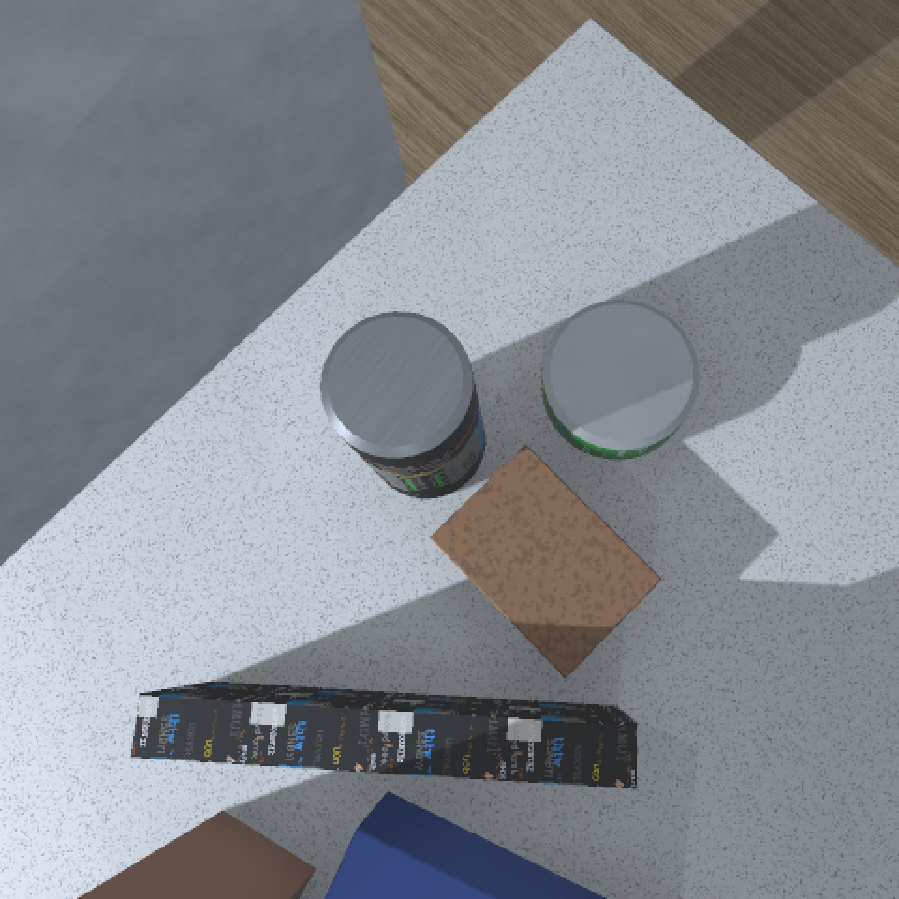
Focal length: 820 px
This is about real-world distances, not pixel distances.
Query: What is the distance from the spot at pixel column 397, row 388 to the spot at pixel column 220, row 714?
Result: 16 centimeters
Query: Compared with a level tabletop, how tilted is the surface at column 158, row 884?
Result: 90 deg
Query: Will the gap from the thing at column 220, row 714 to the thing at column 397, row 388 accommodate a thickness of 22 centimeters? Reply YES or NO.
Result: NO
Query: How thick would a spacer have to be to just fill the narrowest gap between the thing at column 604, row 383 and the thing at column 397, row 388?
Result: 4 centimeters
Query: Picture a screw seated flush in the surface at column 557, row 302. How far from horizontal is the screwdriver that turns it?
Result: 90 deg
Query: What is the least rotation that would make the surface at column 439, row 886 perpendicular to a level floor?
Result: 90 deg
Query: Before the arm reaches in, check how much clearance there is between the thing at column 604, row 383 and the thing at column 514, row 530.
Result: 2 centimeters
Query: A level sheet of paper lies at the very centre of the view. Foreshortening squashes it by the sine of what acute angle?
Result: 77 deg
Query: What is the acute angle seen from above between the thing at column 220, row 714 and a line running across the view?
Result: 4 deg
